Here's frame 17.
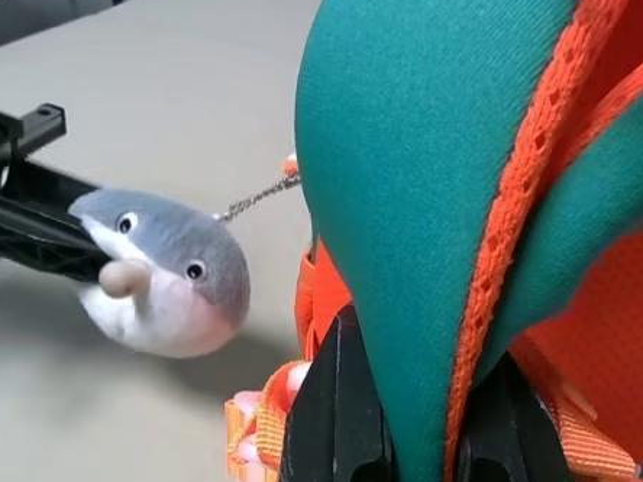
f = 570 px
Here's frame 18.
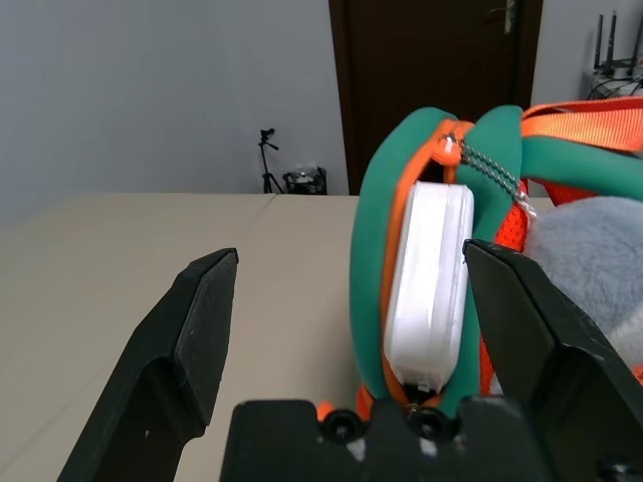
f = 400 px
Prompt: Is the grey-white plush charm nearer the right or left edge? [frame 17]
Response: Left

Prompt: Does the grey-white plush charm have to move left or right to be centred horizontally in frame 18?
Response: Left

